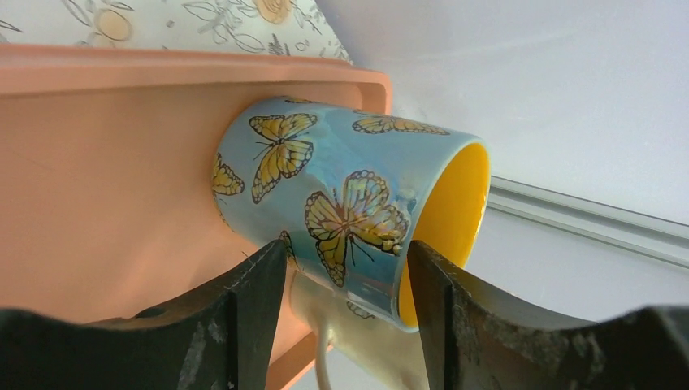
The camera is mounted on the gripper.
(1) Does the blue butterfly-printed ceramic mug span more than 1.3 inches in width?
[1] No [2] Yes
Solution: 2
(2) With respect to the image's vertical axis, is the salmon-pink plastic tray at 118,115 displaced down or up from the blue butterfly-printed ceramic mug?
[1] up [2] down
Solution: 1
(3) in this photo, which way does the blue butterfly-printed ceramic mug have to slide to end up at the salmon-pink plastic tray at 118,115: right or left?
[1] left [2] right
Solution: 1
